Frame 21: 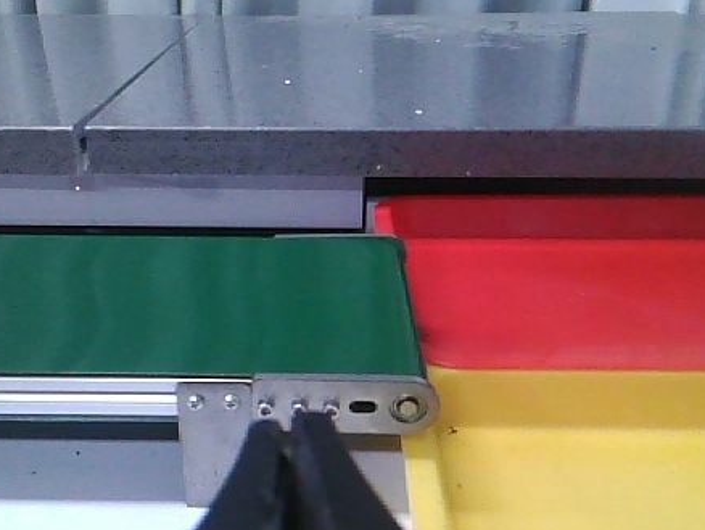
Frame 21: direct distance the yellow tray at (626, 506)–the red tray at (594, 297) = 8.2 inches.
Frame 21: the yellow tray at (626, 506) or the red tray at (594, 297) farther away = The red tray.
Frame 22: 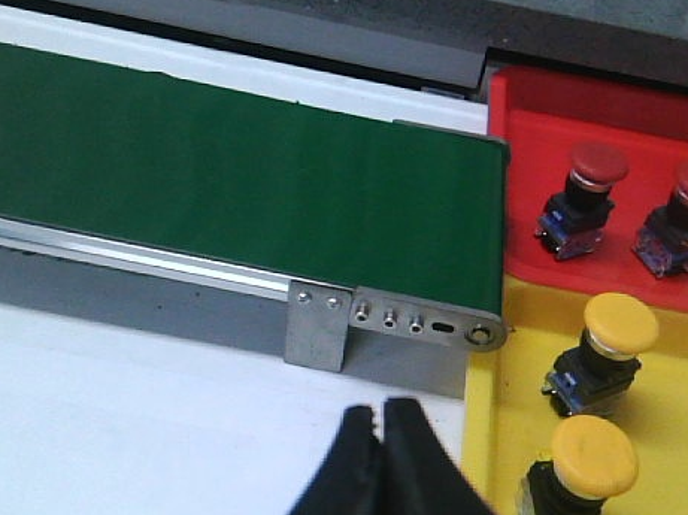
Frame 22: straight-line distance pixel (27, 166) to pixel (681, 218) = 15.5 inches.
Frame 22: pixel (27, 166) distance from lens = 16.2 inches.
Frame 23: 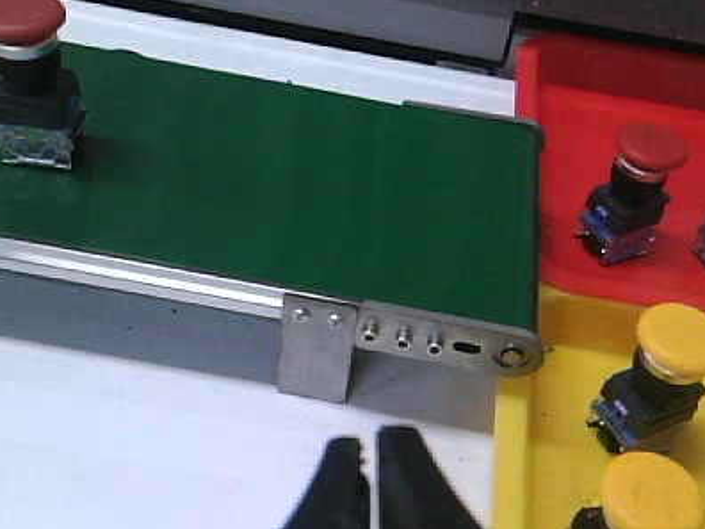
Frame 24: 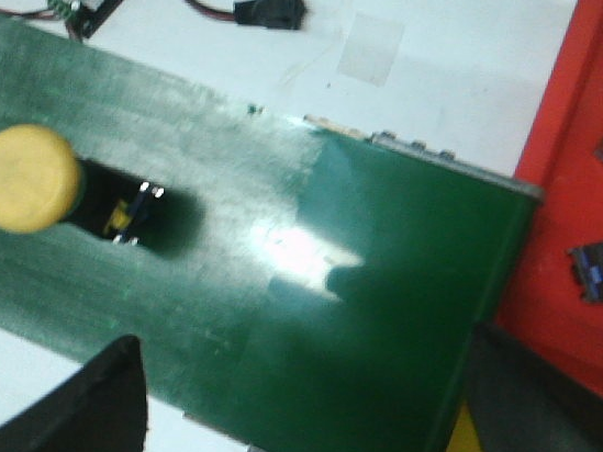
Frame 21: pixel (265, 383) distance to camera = 13.5 inches.
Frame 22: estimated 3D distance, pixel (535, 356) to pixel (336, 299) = 5.6 inches.
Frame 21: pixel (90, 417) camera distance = 13.6 inches.
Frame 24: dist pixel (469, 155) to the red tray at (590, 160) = 2.5 inches.
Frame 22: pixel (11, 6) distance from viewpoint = 26.0 inches.
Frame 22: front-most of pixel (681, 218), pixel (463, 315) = Pixel (463, 315).
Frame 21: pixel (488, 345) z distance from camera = 19.7 inches.
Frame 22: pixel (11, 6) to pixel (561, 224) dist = 20.0 inches.
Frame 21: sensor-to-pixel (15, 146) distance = 23.7 inches.
